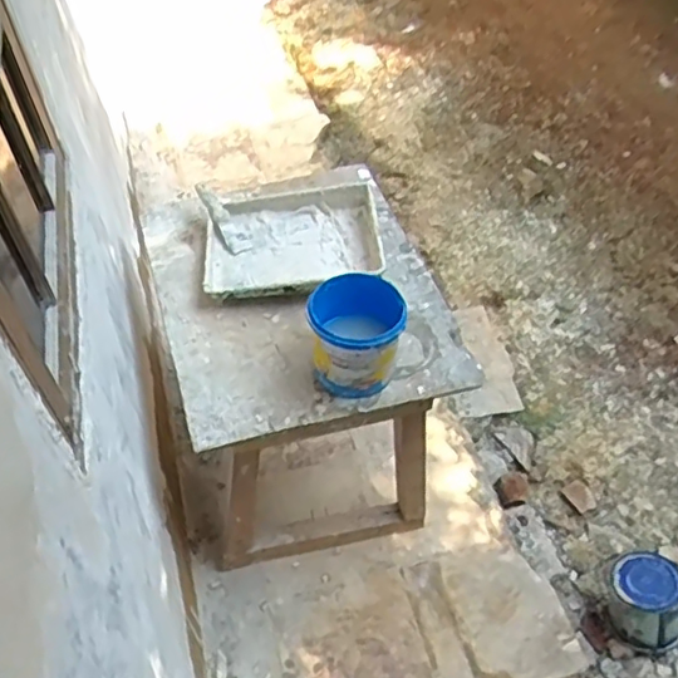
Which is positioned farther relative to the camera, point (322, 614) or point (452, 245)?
point (452, 245)

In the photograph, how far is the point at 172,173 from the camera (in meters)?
2.58

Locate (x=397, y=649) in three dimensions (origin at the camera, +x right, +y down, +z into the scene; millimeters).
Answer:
(124, 660, 1507)

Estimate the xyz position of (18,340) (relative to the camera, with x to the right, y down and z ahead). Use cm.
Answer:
(-34.0, 0.2, 74.6)

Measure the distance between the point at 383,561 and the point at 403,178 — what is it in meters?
1.66

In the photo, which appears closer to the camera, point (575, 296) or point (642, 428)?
point (642, 428)

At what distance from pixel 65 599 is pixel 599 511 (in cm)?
153.9

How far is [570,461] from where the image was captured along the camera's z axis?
2.00m

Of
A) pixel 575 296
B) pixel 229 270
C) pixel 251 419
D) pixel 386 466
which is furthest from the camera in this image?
pixel 575 296

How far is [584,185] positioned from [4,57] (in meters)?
2.24

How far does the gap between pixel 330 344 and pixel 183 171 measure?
162.0 cm

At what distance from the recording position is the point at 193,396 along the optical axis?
4.180ft

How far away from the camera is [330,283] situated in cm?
123.6

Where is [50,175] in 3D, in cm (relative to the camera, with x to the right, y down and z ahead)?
(-45.9, -26.1, 113.2)

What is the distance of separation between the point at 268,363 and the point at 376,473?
56.7 cm

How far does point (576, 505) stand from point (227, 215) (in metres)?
1.17

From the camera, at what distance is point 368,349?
117.4 cm

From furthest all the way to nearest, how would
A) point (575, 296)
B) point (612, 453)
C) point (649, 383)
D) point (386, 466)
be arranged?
point (575, 296), point (649, 383), point (612, 453), point (386, 466)

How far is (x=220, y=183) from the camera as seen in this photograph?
254.1 centimetres

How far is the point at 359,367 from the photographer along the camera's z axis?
1190 millimetres

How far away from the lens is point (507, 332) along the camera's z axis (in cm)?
229.6

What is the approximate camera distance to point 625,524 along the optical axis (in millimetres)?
1861

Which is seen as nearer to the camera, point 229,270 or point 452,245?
point 229,270
